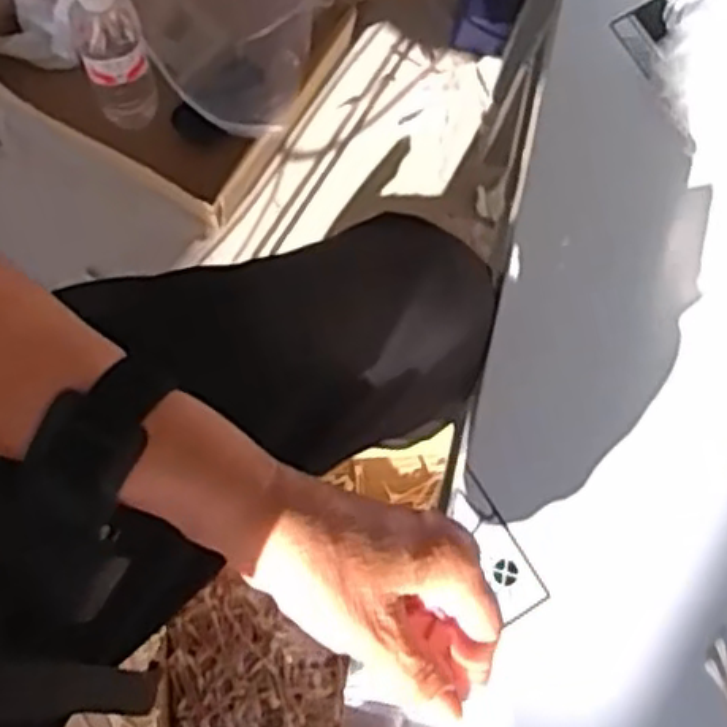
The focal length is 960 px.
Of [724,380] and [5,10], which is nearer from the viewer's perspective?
[724,380]

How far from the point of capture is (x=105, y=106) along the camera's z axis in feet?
3.297

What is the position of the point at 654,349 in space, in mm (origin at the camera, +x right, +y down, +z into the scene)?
(167, -9, 552)

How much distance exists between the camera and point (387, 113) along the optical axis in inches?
41.54

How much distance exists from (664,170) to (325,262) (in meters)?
0.214

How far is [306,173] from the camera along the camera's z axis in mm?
1031

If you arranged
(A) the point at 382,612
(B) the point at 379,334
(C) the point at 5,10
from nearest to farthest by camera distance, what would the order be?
(A) the point at 382,612, (B) the point at 379,334, (C) the point at 5,10

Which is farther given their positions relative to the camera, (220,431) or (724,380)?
(724,380)

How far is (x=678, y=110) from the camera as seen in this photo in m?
0.574

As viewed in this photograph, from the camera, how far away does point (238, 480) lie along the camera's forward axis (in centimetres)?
34.8

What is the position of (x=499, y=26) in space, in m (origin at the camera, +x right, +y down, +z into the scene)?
(0.147, -0.365, 1.031)

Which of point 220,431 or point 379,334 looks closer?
point 220,431

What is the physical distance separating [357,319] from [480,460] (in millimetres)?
106

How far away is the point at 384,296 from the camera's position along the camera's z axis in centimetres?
50.9

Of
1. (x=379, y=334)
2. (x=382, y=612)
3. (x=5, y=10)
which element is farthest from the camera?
(x=5, y=10)

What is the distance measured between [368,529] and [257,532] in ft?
0.133

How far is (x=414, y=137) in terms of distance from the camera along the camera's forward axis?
1054 millimetres

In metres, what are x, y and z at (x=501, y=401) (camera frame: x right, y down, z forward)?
(0.078, 0.021, 0.544)

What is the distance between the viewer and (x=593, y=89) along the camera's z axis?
1.899ft

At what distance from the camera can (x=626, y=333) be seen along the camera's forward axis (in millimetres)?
555

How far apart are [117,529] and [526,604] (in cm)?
23.6

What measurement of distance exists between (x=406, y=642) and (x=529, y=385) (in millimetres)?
226

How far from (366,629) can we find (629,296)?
29.3cm
